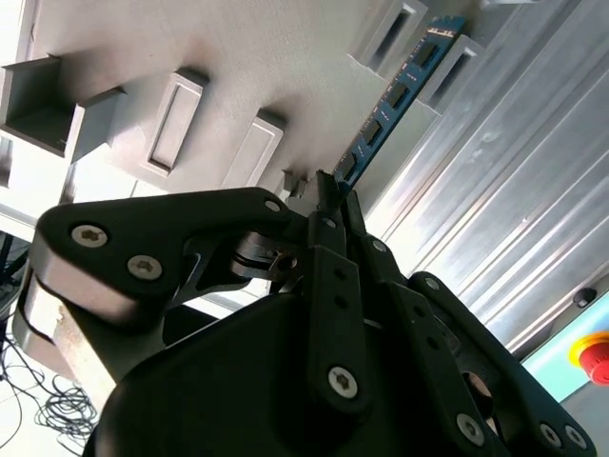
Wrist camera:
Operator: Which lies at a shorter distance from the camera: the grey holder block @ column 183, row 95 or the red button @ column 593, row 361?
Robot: The grey holder block
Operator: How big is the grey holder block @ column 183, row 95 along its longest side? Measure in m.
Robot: 0.06 meters
